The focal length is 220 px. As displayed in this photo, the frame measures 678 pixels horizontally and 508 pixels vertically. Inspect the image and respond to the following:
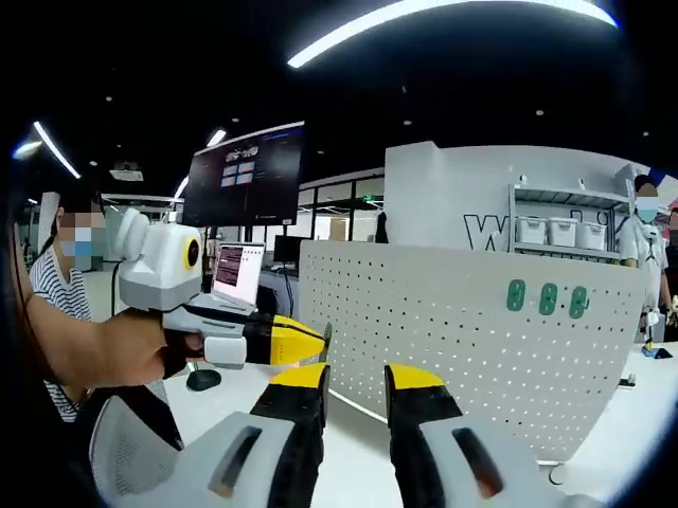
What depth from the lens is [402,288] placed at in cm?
37.0

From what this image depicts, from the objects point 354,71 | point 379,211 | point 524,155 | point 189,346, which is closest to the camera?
point 189,346

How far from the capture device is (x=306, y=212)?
5.086 metres

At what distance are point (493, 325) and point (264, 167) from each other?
2.449ft

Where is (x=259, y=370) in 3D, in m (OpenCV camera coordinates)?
(-0.265, 0.317, 0.543)

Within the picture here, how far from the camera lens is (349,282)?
1.467ft

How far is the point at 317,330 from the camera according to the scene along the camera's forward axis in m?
0.512

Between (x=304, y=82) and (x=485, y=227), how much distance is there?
103.37 inches

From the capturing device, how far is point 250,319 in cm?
17.1

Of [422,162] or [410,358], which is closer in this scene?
[410,358]

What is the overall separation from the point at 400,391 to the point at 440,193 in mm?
2911

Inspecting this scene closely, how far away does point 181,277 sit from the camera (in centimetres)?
13.3

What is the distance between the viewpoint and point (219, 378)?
44.1 cm

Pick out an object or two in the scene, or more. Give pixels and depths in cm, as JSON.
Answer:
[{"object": "laptop", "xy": [237, 273], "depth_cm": 79.7}, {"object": "wall monitor", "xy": [246, 173], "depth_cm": 67.6}, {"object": "plate", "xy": [445, 339], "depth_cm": 31.7}, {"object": "mouse", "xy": [201, 378], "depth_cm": 40.3}]

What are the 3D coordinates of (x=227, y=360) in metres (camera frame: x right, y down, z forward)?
(-0.087, 0.070, 0.127)

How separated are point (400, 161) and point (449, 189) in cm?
78.2

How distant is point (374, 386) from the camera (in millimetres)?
406

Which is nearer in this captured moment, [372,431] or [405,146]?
[372,431]
